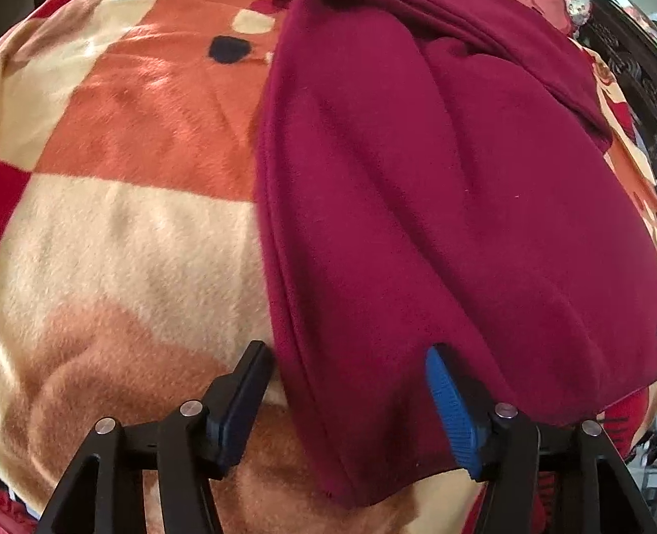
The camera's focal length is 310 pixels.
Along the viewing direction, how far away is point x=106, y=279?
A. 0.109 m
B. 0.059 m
A.
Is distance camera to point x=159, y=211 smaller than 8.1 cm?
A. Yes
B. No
B.
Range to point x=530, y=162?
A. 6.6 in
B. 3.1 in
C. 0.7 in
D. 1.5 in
A.
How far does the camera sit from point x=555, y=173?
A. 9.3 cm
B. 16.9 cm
B.
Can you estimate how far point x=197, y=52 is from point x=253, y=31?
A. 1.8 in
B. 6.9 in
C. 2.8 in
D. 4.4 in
A.
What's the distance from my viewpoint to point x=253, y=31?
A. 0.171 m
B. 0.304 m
A.
